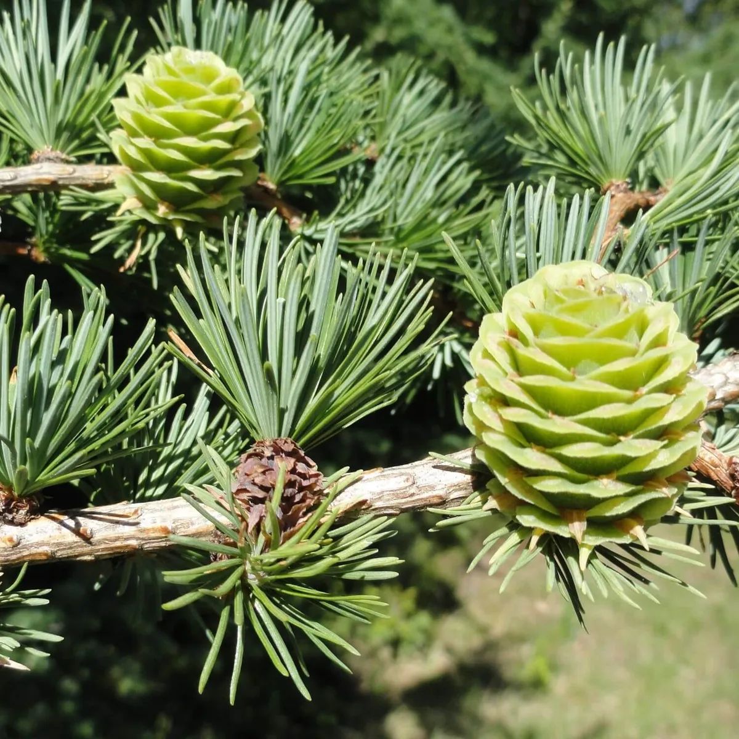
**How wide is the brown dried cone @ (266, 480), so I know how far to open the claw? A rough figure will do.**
10 millimetres.

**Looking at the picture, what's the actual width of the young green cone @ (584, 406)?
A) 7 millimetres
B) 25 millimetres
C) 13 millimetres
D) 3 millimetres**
B

